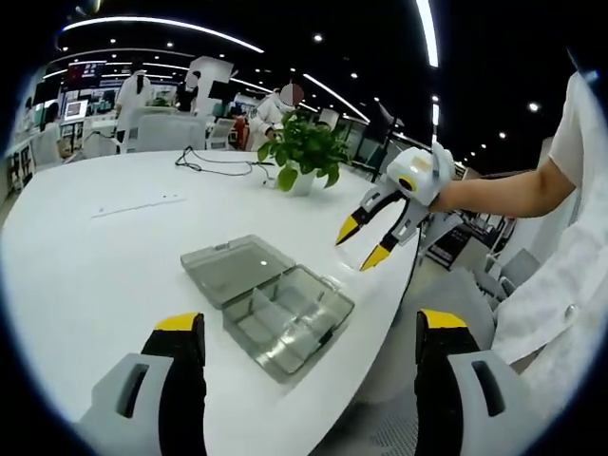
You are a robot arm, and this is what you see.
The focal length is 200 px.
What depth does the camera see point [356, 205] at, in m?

0.935

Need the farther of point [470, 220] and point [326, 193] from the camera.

point [470, 220]

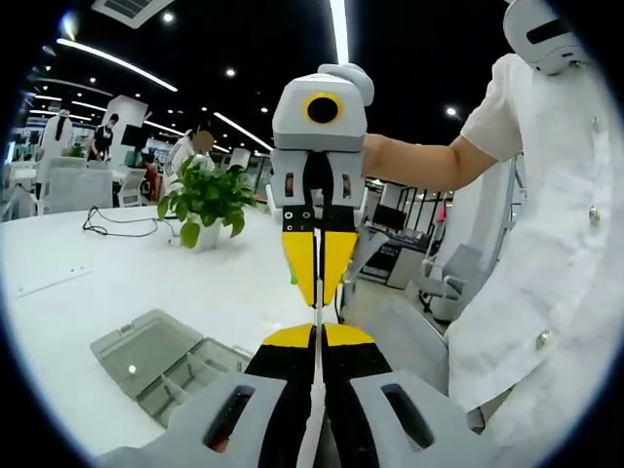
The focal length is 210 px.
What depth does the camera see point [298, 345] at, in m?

0.081

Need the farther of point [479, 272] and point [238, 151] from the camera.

point [238, 151]

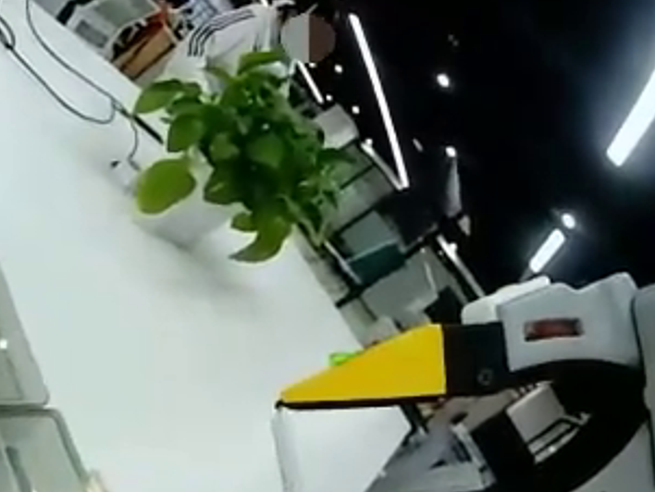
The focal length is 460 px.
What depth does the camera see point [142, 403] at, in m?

0.363

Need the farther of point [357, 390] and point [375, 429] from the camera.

point [375, 429]

